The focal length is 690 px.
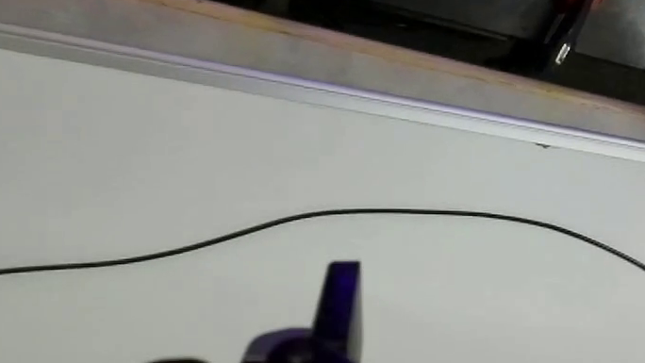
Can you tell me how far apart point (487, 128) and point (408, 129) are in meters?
0.070

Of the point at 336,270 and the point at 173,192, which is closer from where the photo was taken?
the point at 336,270

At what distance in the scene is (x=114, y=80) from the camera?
22.03 inches

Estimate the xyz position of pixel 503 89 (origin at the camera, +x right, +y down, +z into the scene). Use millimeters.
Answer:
(157, -81, 589)

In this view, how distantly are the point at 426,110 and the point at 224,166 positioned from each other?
17.2 cm

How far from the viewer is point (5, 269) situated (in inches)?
22.83

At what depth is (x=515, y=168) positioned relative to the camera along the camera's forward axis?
1.952ft

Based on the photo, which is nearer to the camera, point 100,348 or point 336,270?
point 336,270

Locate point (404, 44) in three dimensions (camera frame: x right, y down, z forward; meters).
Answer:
(0.074, -0.123, 0.625)

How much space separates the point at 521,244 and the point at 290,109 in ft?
0.779

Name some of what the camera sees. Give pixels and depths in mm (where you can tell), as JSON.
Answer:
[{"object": "white board", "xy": [105, 153], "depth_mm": 568}, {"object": "black charging cable", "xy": [387, 210]}]

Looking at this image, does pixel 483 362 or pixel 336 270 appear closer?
pixel 336 270

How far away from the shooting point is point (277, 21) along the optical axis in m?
0.569

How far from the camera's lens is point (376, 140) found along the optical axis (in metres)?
0.581

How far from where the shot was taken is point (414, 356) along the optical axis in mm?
618

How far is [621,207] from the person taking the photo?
24.01 inches

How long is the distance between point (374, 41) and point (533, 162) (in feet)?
0.584

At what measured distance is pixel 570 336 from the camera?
24.69 inches
